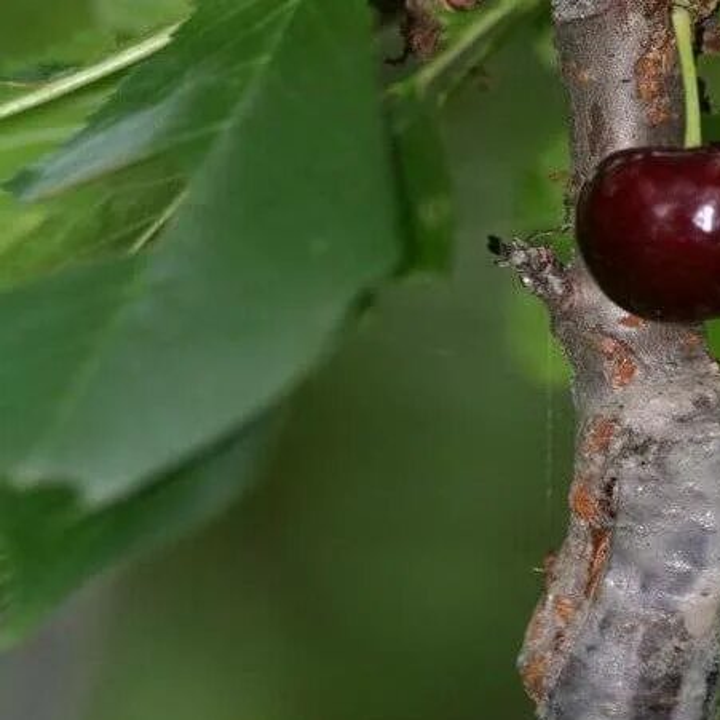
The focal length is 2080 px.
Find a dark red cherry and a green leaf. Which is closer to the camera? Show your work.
Dark red cherry: pixel (693, 229), depth: about 21.6 cm
Green leaf: pixel (423, 184), depth: about 28.0 cm
Compare the depths: 21.6 < 28.0
Closer: dark red cherry
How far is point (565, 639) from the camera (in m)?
0.249
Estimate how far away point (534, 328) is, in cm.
35.1
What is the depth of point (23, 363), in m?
0.184
